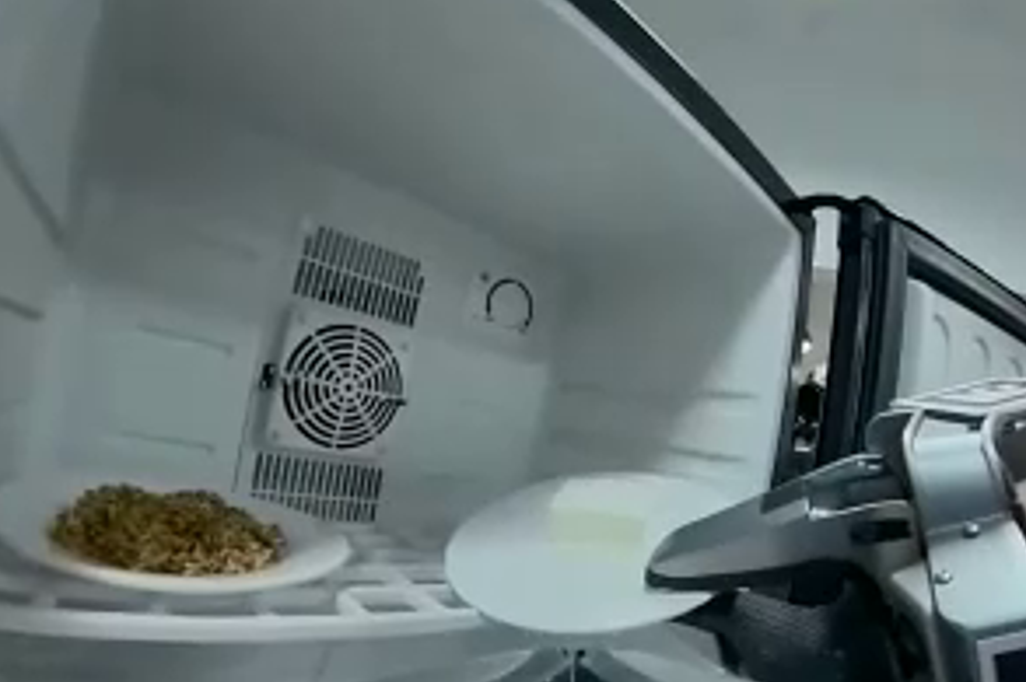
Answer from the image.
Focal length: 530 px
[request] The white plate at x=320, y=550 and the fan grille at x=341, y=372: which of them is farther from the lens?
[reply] Farther: the fan grille
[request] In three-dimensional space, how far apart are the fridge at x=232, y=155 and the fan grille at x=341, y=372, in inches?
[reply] Straight line: 5.8 inches.
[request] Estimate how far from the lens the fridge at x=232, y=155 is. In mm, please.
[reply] Maybe 266 millimeters.
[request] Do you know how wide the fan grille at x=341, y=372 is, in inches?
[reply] I'd estimate 3.0 inches.
